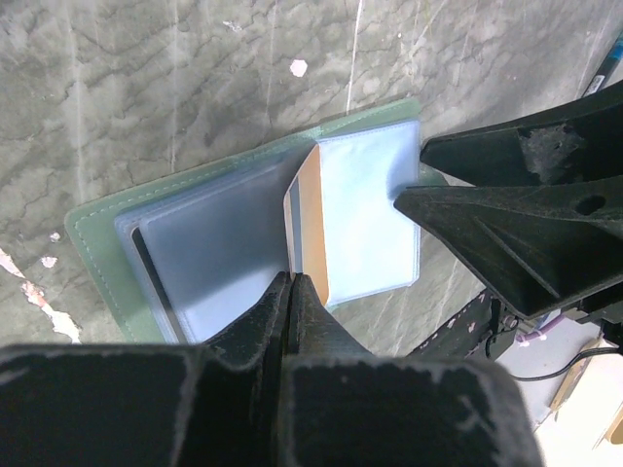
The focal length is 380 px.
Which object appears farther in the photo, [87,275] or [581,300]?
[581,300]

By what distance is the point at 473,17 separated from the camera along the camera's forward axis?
19.2cm

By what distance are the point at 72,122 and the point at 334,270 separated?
5.12 inches

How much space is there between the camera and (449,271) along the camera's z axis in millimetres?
279

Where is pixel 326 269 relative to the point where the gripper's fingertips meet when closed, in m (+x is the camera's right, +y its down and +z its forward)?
(0.007, -0.002, 0.042)

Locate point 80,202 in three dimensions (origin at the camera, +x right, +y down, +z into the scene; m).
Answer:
(-0.074, -0.011, 0.121)

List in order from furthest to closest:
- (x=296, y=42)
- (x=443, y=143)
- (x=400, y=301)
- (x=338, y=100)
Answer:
(x=400, y=301)
(x=443, y=143)
(x=338, y=100)
(x=296, y=42)

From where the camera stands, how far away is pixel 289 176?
0.527ft

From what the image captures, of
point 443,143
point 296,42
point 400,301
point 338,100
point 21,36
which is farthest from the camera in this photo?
point 400,301

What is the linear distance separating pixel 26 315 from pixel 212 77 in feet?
0.331

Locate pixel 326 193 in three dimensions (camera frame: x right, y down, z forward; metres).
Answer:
(0.007, -0.020, 0.176)

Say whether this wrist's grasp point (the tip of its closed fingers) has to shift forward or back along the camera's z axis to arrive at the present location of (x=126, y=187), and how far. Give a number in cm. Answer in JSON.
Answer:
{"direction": "back", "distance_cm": 2.2}

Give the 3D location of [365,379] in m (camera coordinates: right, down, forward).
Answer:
(0.005, 0.012, 0.032)

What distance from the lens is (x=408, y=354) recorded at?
0.292m

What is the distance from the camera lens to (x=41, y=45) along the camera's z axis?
10.1 cm

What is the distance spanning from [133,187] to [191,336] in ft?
0.223

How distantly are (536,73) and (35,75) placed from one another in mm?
272

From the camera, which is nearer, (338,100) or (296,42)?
(296,42)

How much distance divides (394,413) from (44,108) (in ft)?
0.402

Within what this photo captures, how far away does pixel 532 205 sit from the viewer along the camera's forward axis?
0.140 metres

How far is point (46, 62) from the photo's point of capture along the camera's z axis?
4.06 inches

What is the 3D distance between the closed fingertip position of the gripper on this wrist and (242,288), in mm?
36

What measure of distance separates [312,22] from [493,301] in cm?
29.3

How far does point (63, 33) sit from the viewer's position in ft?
0.337

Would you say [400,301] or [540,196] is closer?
[540,196]

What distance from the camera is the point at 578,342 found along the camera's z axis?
65.0 cm

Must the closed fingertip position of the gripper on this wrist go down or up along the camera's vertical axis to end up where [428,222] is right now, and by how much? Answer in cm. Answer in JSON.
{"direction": "up", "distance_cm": 2.5}
